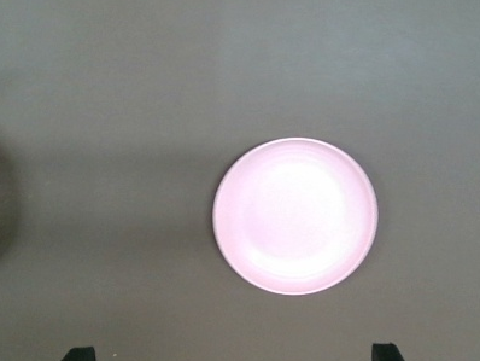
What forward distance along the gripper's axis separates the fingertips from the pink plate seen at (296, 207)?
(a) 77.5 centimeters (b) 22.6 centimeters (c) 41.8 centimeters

c

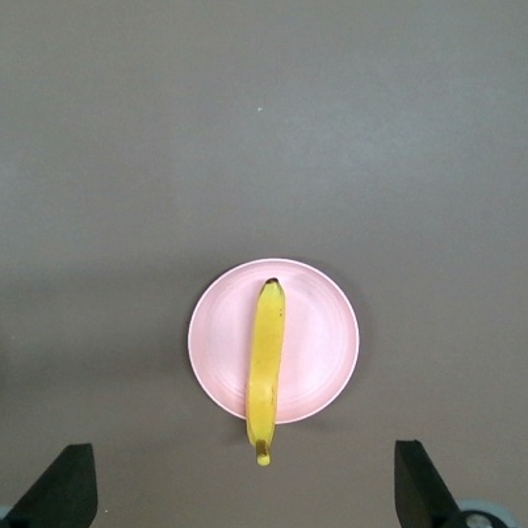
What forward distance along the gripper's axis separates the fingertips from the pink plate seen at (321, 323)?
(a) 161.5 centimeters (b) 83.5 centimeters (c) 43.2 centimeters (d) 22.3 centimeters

c

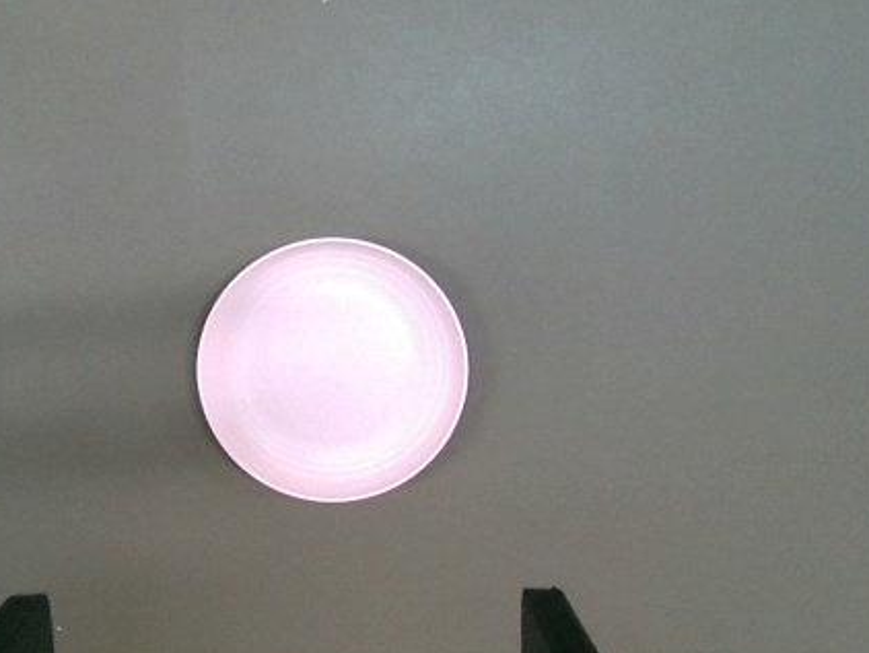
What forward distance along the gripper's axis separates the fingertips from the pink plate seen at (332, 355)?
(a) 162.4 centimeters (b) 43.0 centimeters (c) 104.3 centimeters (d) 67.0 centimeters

b

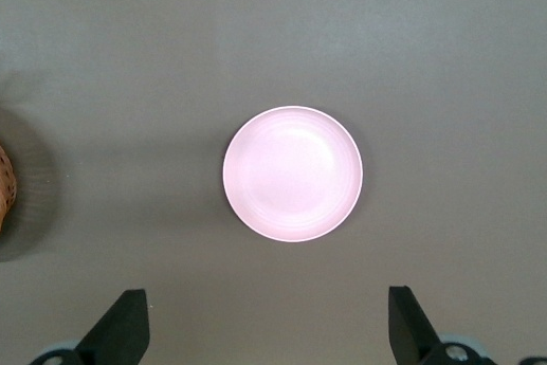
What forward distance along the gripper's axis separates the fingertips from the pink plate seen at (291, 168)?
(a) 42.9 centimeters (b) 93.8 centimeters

a

